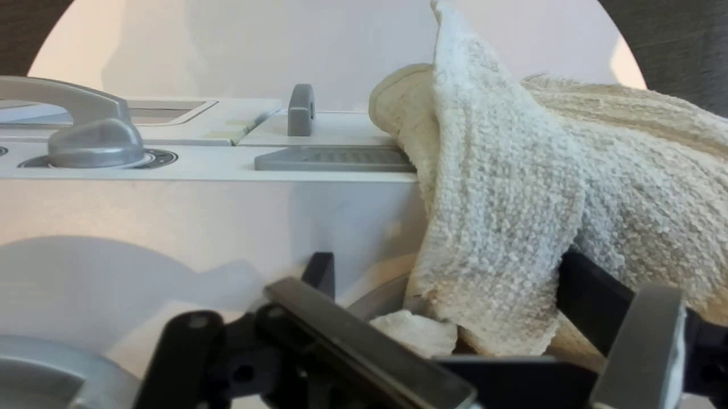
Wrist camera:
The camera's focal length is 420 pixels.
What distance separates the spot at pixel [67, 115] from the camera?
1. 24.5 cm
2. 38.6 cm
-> 1
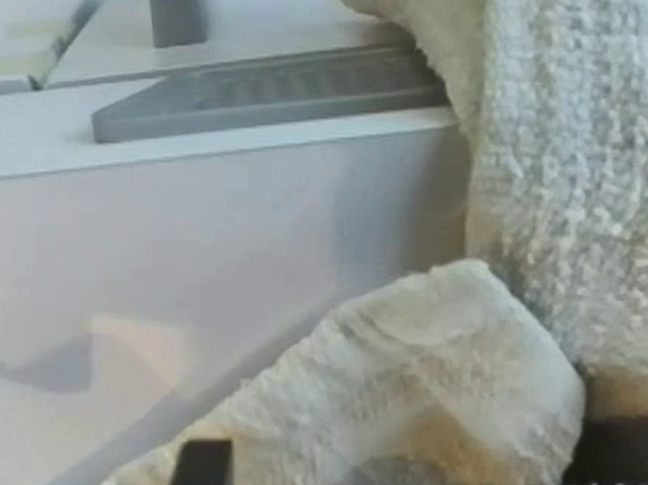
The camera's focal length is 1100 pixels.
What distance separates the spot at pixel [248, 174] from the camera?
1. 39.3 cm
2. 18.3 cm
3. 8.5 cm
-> 2
